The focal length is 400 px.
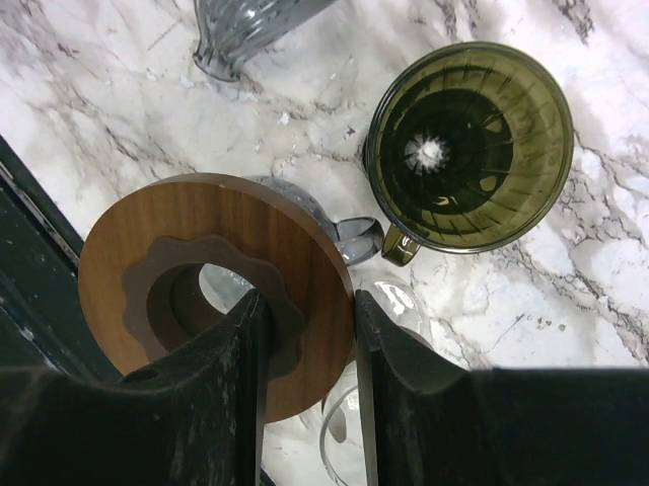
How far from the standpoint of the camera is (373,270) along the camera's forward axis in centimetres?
30.2

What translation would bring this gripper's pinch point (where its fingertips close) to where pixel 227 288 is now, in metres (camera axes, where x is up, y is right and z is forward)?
(-0.012, -0.070, 0.151)

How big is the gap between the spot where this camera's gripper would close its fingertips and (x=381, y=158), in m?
0.099

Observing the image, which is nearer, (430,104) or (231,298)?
(430,104)

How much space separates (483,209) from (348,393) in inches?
5.29

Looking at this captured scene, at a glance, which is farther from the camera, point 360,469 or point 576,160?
point 576,160

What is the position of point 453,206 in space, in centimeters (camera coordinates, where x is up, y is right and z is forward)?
(2.5, 7.9, 24.9)

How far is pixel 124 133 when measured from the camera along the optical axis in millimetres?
279

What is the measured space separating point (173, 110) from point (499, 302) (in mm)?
279

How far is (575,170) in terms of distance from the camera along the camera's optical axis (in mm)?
285

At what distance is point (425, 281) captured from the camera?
0.996 ft

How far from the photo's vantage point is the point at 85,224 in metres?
0.293

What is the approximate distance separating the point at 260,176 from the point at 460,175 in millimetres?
140

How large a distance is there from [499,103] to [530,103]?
18mm

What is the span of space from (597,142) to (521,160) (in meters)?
0.102

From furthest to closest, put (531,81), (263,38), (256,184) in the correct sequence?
(263,38)
(531,81)
(256,184)

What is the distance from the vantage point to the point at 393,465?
2.67 inches

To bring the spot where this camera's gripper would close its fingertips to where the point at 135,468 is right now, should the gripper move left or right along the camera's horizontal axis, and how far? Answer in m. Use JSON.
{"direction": "left", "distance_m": 0.019}

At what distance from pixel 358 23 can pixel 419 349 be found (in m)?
0.247

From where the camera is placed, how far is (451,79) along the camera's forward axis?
8.40 inches

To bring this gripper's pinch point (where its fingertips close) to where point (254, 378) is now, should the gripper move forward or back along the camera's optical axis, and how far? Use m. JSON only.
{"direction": "back", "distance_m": 0.040}

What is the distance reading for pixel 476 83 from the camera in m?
0.216

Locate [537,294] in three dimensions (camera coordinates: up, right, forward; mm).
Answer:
(-37, 163, 306)

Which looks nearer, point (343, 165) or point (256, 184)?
point (256, 184)

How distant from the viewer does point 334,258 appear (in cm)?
12.9

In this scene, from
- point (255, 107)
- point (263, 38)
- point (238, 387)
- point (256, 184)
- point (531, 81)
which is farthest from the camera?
point (255, 107)

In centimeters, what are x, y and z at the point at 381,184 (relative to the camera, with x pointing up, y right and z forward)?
(3.2, 2.8, 20.8)
